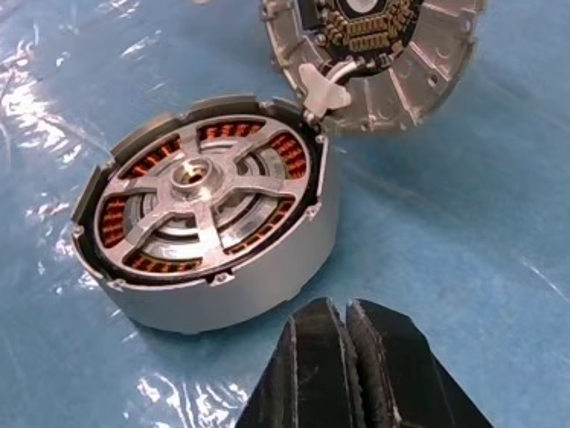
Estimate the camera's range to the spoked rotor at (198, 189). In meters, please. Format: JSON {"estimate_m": 0.208}
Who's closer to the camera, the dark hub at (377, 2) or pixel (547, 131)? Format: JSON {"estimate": "dark hub at (377, 2)"}
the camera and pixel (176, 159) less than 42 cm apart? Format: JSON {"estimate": true}
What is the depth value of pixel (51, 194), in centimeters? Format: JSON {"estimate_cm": 28.2}
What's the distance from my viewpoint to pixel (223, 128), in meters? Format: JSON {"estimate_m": 0.235}
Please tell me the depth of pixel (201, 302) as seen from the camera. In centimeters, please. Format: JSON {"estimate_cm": 18.6}
